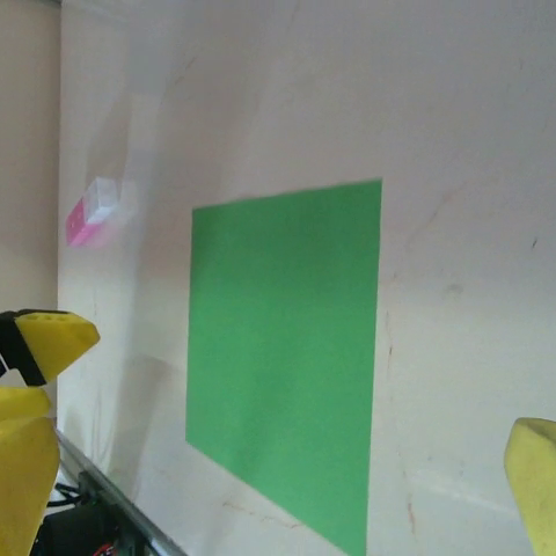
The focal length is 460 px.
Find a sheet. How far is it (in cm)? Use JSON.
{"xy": [284, 359], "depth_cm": 28.2}
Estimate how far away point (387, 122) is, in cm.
22.2
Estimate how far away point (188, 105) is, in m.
0.389
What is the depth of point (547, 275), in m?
0.164
